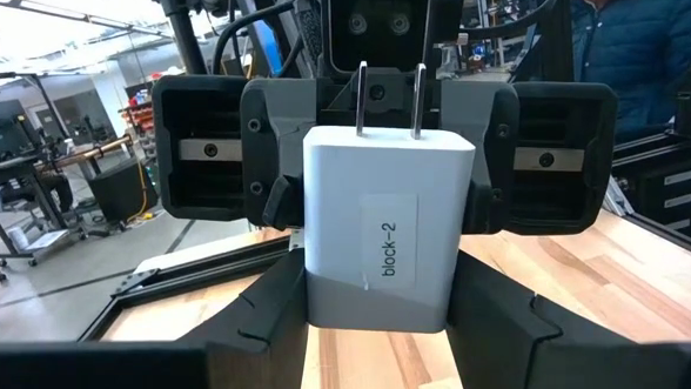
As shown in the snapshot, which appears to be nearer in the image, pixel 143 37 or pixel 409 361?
pixel 409 361

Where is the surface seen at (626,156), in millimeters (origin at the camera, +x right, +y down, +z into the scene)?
(461, -62, 620)

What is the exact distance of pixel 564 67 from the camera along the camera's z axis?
1.740ft

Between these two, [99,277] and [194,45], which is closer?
[194,45]

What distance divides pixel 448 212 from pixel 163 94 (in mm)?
128

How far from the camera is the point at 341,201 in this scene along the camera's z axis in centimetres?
8.0

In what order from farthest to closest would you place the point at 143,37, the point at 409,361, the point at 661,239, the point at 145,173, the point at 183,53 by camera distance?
the point at 143,37, the point at 145,173, the point at 183,53, the point at 661,239, the point at 409,361

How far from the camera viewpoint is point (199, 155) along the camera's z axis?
15.9 centimetres

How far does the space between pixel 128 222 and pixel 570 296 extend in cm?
453.9

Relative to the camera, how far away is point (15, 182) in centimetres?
375.5

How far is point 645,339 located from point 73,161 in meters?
5.043

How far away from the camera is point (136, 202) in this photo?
419.7 cm

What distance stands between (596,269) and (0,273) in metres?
4.743

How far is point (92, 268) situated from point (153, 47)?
3022 mm

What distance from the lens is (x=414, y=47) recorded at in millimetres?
165

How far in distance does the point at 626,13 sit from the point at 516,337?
52.62 inches

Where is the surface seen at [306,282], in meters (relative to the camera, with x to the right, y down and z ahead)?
(-0.009, 0.021, 0.089)

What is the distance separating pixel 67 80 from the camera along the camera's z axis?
4.449 meters

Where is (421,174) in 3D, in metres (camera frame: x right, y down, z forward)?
(0.015, -0.004, 0.078)

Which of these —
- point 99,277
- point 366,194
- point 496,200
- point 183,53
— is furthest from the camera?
point 99,277

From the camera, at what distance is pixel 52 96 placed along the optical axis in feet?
14.377

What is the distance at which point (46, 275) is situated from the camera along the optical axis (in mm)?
3334

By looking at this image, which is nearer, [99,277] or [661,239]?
[661,239]
